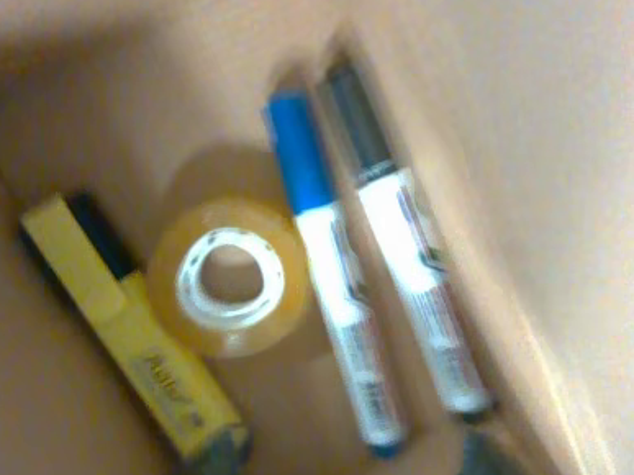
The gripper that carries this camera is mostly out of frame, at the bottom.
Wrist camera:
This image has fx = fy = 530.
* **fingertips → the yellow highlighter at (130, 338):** 5 in.
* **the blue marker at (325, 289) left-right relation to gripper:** Left.
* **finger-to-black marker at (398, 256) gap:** 4 in.
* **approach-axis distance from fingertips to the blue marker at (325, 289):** 4 in.
